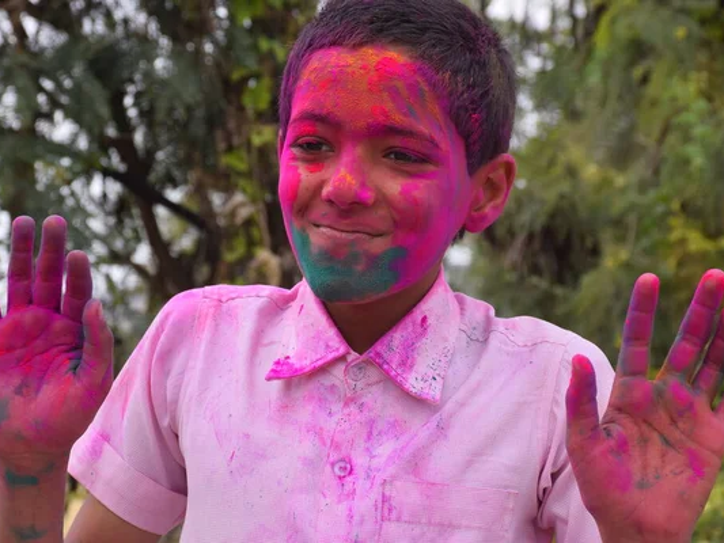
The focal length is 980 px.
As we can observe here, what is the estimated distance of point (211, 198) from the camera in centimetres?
366

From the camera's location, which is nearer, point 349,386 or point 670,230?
point 349,386

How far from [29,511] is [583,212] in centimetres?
357

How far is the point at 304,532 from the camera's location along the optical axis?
4.71ft

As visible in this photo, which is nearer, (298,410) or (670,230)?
(298,410)

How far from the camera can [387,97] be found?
58.6 inches

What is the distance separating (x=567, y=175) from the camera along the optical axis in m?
4.74

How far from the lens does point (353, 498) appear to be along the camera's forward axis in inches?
56.3

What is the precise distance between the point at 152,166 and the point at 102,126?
0.42m

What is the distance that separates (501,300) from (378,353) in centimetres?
328

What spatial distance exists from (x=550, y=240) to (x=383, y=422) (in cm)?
343

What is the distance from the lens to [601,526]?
133 cm

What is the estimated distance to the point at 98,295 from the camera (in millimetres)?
3347

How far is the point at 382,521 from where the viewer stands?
55.9 inches

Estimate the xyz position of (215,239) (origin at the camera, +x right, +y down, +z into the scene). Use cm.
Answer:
(-54, -12, 362)

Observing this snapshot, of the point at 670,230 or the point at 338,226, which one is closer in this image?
the point at 338,226

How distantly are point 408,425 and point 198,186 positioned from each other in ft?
7.53

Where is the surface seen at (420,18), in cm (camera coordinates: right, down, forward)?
(9, -40, 155)

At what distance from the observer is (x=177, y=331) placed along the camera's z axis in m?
1.63

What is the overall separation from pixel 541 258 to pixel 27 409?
12.0ft

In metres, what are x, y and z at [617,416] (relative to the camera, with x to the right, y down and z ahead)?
(0.35, 0.20, 1.34)
